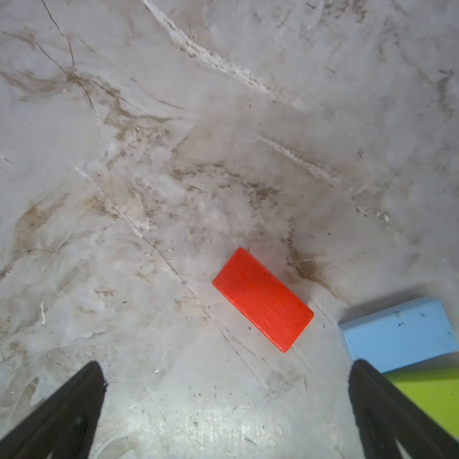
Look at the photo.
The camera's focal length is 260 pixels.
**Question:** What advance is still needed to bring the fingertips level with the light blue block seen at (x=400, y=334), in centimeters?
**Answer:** 5.1

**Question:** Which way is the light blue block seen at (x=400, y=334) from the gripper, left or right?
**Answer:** right

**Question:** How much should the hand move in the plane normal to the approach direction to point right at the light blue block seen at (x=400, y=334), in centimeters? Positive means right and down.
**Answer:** [10.8, 3.8]

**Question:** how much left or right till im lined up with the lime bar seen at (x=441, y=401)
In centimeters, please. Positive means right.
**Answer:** 12.8

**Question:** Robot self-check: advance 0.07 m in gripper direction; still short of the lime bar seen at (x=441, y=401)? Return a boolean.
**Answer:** False

